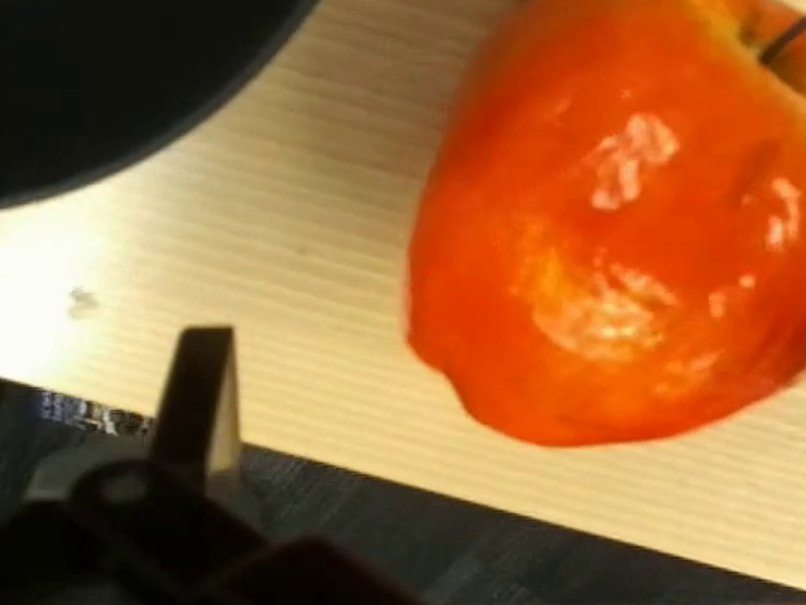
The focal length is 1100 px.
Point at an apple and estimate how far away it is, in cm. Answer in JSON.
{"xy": [671, 210], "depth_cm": 15.3}
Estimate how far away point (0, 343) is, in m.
0.269
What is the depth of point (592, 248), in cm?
15.6
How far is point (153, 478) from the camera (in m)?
0.113
